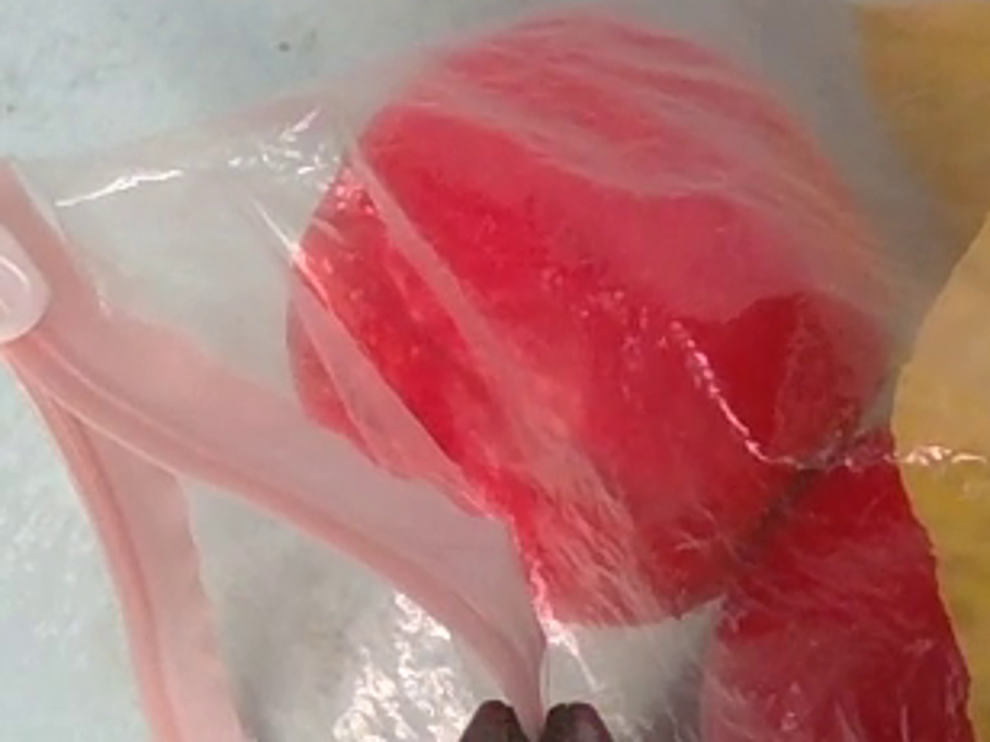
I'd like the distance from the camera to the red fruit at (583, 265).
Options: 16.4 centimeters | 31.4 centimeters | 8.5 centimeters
16.4 centimeters

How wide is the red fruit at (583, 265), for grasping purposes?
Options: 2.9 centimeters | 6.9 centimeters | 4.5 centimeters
6.9 centimeters

